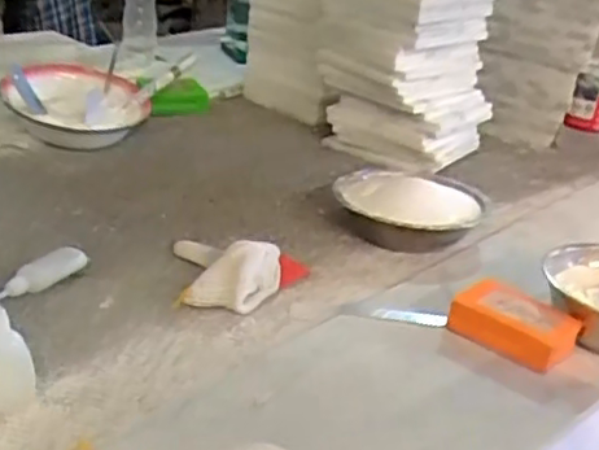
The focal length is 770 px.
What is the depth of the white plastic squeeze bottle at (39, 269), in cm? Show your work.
Endpoints: (0, 297), (84, 251)
Actual span: about 8.5 cm
Apparent span = sqrt((84 - 0)^2 + (297 - 251)^2) = 96 px
Depth = focal length * actual span / apparent span = 770 * 8.5 / 96 = 68.2 cm
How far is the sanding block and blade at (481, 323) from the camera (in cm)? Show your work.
Endpoints: (355, 305), (551, 368)
Actual span: about 18.0 cm
Apparent span = sqrt((551 - 355)^2 + (368 - 305)^2) = 206 px
Depth = focal length * actual span / apparent span = 770 * 18.0 / 206 = 67.3 cm
